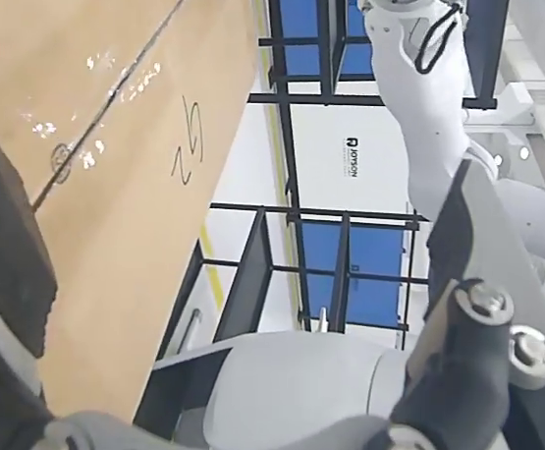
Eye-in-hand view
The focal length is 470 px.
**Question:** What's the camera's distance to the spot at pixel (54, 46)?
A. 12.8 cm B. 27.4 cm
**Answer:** A

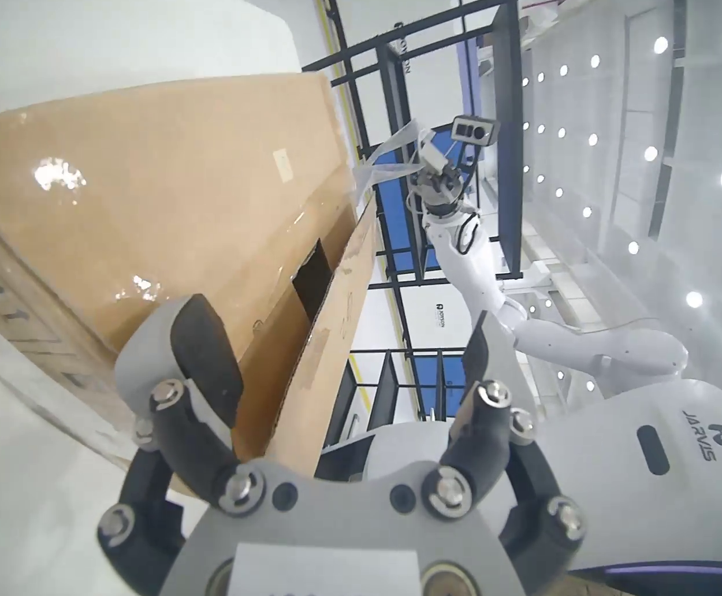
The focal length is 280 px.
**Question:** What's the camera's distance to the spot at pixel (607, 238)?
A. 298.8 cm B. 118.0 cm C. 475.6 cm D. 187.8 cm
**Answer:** C

